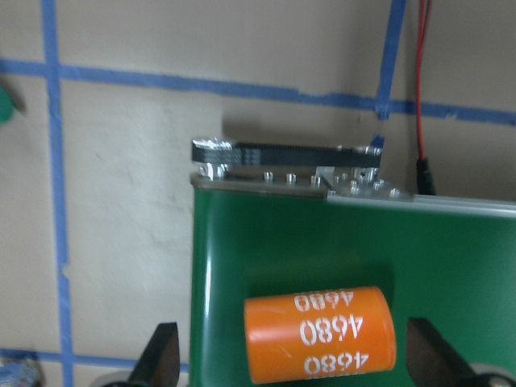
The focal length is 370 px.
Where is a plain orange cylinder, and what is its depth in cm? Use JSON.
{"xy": [326, 334], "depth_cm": 21.3}
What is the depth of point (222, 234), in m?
0.24
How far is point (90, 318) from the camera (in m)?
0.33
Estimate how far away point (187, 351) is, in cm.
34.2
